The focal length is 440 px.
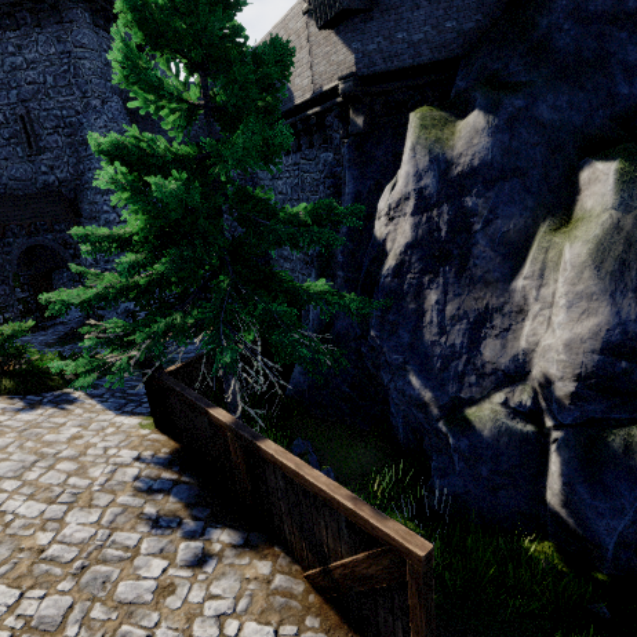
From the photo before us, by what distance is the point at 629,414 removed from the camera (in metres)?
6.77

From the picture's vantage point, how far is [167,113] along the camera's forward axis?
7525mm

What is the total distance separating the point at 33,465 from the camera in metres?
6.92

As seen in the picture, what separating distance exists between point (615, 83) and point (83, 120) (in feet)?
65.9

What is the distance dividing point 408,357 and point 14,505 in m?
6.92

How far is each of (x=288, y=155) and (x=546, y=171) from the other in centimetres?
1043

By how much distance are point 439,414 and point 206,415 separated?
175 inches

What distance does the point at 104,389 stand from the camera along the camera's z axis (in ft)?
34.6

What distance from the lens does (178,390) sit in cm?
710

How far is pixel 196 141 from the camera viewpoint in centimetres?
2066

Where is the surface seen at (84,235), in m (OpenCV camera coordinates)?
(-3.71, -1.32, 6.95)

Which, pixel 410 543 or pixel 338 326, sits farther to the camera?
pixel 338 326

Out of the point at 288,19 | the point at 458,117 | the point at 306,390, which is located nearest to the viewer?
the point at 458,117

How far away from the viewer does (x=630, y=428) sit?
22.0ft

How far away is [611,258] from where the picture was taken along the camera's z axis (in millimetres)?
7058

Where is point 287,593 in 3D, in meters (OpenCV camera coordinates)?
(-0.37, 3.21, 5.15)

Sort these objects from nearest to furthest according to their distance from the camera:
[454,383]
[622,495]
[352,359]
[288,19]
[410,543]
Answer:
[410,543], [622,495], [454,383], [352,359], [288,19]

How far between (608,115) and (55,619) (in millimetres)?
11301

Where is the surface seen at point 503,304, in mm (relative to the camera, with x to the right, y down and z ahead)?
(3413, -267, 8167)

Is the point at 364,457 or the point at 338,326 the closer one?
the point at 364,457

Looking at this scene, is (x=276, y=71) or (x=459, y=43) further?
(x=459, y=43)

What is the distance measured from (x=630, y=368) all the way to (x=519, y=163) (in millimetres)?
4135

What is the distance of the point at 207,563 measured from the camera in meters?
5.47
